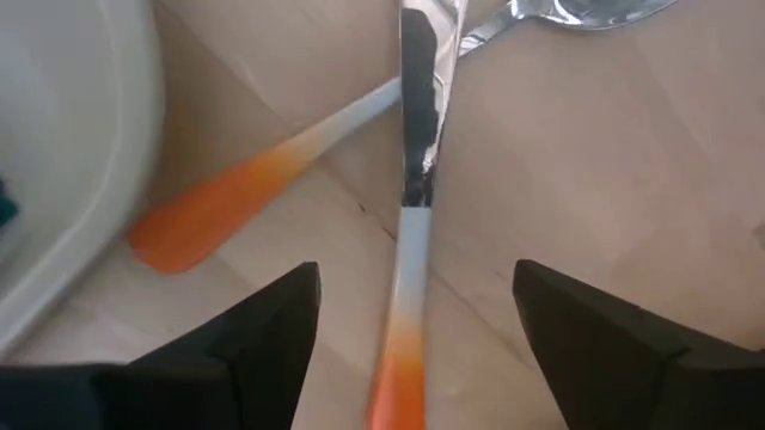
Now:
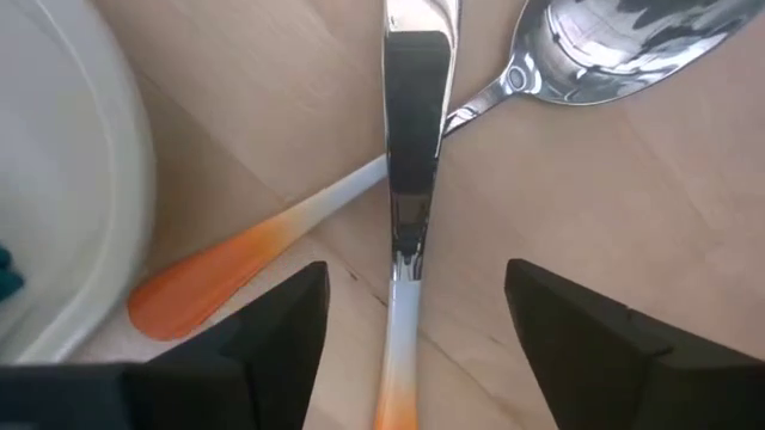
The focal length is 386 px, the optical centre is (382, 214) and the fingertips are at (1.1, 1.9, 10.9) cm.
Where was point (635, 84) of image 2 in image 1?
[644, 8]
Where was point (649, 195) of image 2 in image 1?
[651, 128]
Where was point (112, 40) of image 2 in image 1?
out of view
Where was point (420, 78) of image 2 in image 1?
out of view
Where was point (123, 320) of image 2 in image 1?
[124, 254]
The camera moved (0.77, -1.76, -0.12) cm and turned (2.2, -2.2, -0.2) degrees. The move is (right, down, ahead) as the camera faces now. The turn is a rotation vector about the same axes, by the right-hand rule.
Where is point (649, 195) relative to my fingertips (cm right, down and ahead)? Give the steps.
Same point in image 1: (651, 128)
Lens distortion: small
Corrected for the turn = (651, 128) rotated by (-2.2, 2.2, 0.2) degrees = (672, 142)
Shift in y = 142 - 195 = -53 px
Pixels from centre = 142 - 214 = -72 px
Depth = (focal length × move down - pixels from centre × move ahead) / shift = (386 × (-1.76) - (-72) × (-0.12)) / (-53) = (-679.36 - 8.64) / (-53) = -688 / (-53) = 13.0 cm
Right of the camera = (x - centre x) × depth / focal length = (649 - 382) × 13.0 / 386 = 9.0 cm
Down from the camera = (y - centre y) × depth / focal length = (195 - 214) × 13.0 / 386 = -0.6 cm
From the fingertips = (right, down, depth) - fingertips = (9.0, -0.6, 13.0) - (1.1, 1.9, 10.9) = (7.9, -2.5, 2.1) cm
Between the fingers? no
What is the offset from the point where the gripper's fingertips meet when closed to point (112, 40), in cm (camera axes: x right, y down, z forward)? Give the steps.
Same point in image 1: out of view, so can't triangulate
Depth by eye ≈ 9.4 cm
Right of the camera ≈ -6.7 cm
Down from the camera ≈ -4.3 cm
From the fingertips = (right, down, depth) - fingertips = (-6.7, -4.3, 9.4) - (1.1, 1.9, 10.9) = (-7.8, -6.2, -1.5) cm
Between the fingers? no
